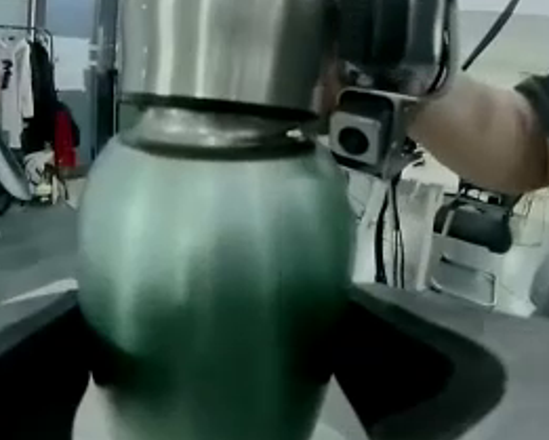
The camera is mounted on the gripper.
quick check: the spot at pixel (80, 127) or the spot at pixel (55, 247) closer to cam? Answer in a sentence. That's the spot at pixel (55, 247).
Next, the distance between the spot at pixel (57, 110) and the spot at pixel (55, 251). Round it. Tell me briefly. Roughly 1.3 m in a straight line.
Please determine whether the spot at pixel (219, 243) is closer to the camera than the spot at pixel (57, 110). Yes.
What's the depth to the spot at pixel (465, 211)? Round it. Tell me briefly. About 2.1 m from the camera.
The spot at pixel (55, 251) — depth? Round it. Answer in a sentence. The camera is 1.8 m from the spot at pixel (55, 251).
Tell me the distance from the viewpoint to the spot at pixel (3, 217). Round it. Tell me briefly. Looks like 2.0 m.
